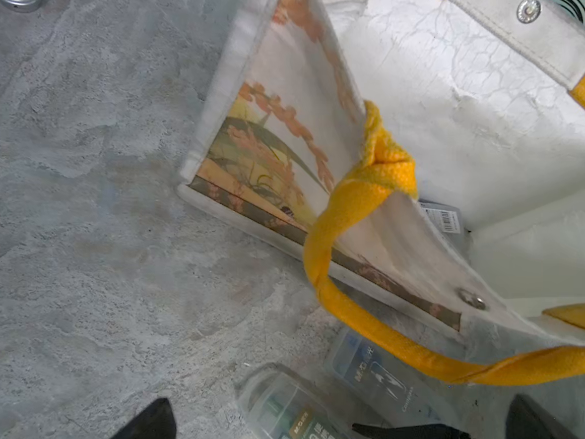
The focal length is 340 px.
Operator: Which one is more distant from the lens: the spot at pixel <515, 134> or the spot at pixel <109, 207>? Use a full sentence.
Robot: For the spot at pixel <515, 134> versus the spot at pixel <109, 207>, the deeper object is the spot at pixel <109, 207>.
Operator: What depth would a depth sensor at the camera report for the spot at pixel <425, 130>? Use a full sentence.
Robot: As far as I can tell, the spot at pixel <425, 130> is 27.1 cm from the camera.
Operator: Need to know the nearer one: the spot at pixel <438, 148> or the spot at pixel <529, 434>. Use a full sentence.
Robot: Comparing how far the spot at pixel <438, 148> and the spot at pixel <529, 434> are from the camera, the nearer is the spot at pixel <529, 434>.
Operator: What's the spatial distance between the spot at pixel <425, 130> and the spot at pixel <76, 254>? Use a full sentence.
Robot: In the real scene, the spot at pixel <425, 130> and the spot at pixel <76, 254> are separated by 27.9 cm, point to point.
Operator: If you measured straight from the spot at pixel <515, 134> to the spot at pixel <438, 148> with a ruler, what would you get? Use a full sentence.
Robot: The distance of the spot at pixel <515, 134> from the spot at pixel <438, 148> is about 6.2 cm.
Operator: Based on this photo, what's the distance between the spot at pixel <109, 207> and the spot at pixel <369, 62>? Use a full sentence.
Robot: The distance from the spot at pixel <109, 207> to the spot at pixel <369, 62> is 22.1 cm.
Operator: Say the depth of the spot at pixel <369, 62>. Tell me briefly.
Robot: The spot at pixel <369, 62> sits 23.5 cm from the camera.
